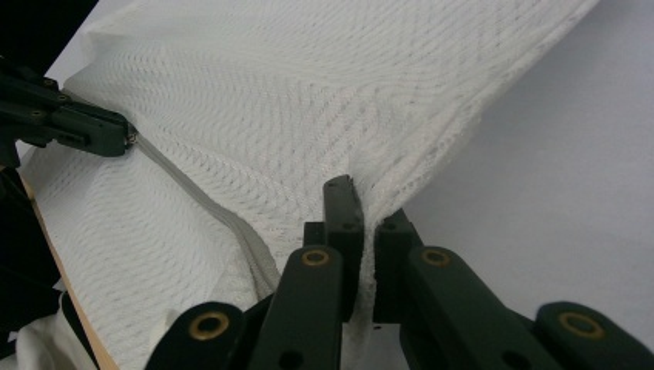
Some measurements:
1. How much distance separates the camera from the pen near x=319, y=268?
I can't tell, because I don't see any pen.
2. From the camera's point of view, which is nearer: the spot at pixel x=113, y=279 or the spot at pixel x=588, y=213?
The spot at pixel x=588, y=213.
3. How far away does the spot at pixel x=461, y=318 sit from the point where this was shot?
0.053 meters.
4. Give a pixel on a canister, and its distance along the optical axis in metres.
I can't spot any canister.
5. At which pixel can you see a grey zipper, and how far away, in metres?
x=209, y=204, 0.166 meters
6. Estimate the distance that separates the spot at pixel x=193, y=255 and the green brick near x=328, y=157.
The camera can't see the green brick from here.
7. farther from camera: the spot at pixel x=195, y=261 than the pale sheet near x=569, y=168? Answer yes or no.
Yes.
